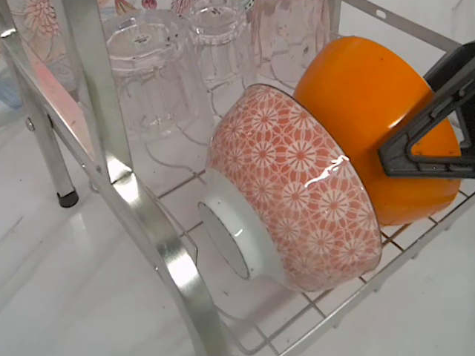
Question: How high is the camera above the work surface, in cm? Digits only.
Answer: 30.3

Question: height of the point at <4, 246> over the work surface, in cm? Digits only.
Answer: 0.0

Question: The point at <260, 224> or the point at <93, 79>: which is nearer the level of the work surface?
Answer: point at <260, 224>

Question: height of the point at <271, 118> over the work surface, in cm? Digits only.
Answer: 14.7

